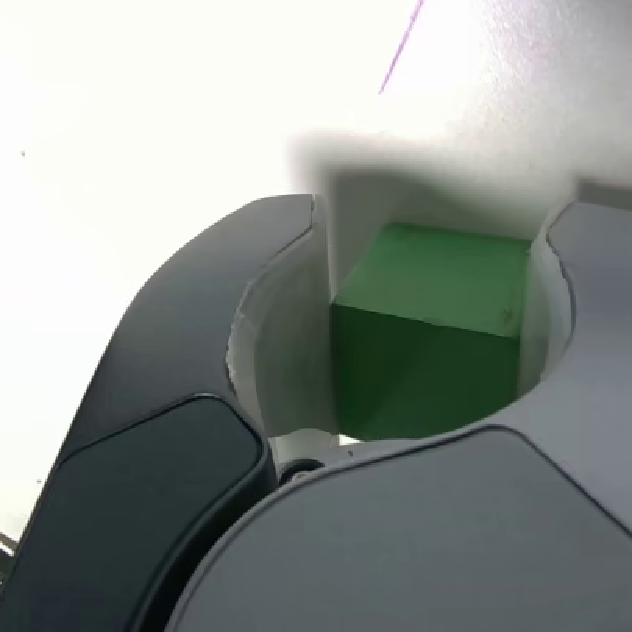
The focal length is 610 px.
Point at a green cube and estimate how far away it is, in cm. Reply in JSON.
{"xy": [428, 312], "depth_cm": 11.8}
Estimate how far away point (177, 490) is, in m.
0.07
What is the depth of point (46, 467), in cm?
30.8
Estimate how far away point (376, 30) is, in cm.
13.6
